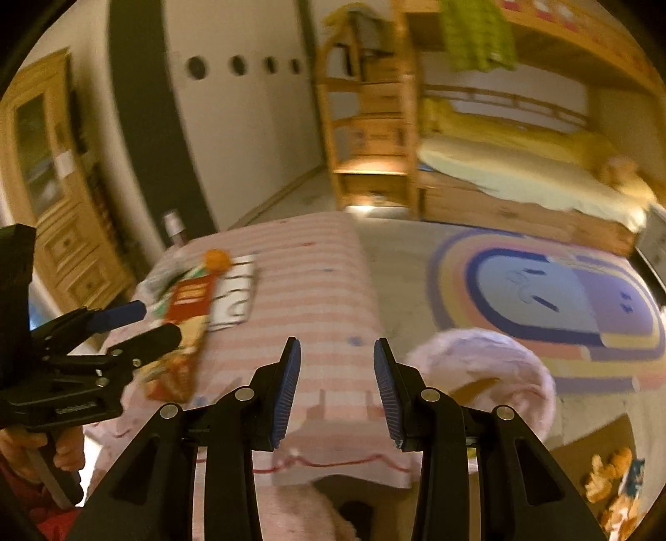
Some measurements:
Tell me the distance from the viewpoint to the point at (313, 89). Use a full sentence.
The point at (313, 89) is at a depth of 197.6 cm.

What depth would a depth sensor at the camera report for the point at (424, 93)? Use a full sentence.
The estimated depth of the point at (424, 93) from the camera is 178.5 cm.

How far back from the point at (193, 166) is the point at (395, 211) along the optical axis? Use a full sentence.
Relative to the point at (193, 166), the point at (395, 211) is further back by 32.4 cm.

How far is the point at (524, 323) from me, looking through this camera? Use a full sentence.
Along the camera's viewing axis, the point at (524, 323) is 70.8 cm out.

